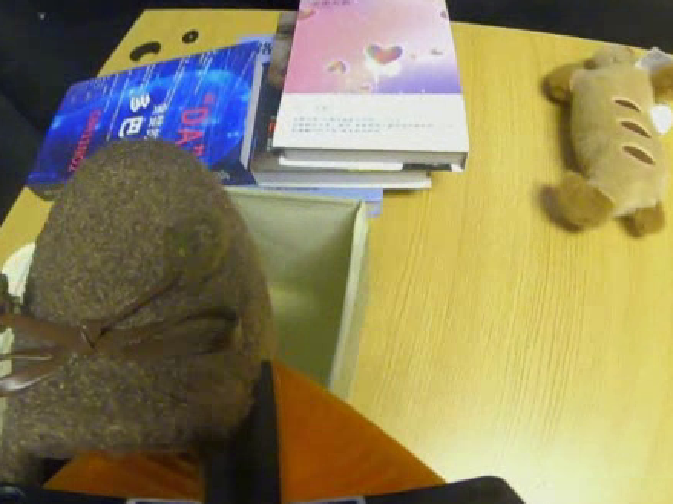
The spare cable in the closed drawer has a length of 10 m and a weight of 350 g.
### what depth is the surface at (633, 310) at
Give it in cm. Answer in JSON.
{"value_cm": 39.4}

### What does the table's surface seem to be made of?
Wood or wood-look laminate

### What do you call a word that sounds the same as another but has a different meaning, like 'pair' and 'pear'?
A homophone

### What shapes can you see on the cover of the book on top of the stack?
The cover has heart shapes on it.

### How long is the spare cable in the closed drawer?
The spare cable is 10 m long.

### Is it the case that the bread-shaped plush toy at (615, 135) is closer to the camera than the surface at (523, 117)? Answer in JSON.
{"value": true}

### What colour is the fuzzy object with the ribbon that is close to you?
The fuzzy object is dark brown.

